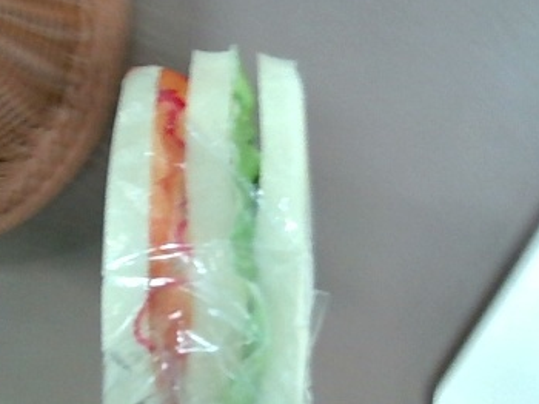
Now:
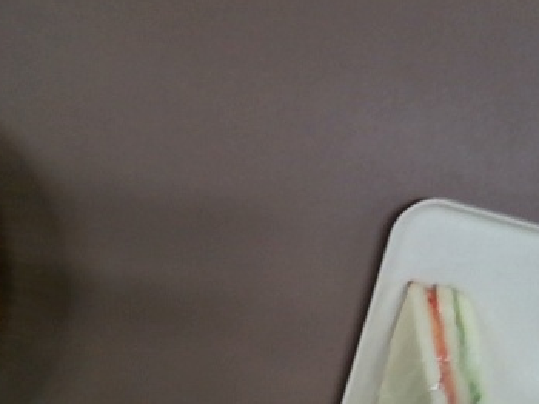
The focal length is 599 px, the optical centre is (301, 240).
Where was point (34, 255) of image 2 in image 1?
[167, 41]
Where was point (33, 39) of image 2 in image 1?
out of view
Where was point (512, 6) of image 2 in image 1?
out of view
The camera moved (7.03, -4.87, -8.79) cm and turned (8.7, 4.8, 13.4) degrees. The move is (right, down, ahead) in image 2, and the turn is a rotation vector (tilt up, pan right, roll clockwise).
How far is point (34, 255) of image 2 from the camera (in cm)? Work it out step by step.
Same point in image 1: (167, 41)
Lens distortion: small
Corrected for the turn = (167, 41) rotated by (-8.7, -4.8, -13.4) degrees = (87, 175)
Parallax in y = 175 - 255 = -80 px
Pixels from centre = 175 - 240 = -65 px
Depth = (focal length × move down - pixels from centre × move ahead) / parallax = (599 × (-4.87) - (-65) × (-8.79)) / (-80) = (-2917.13 - 571.35) / (-80) = -3488.48 / (-80) = 43.6 cm
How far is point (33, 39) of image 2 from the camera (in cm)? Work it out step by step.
Same point in image 1: out of view, so can't triangulate
Depth ≈ 41.5 cm
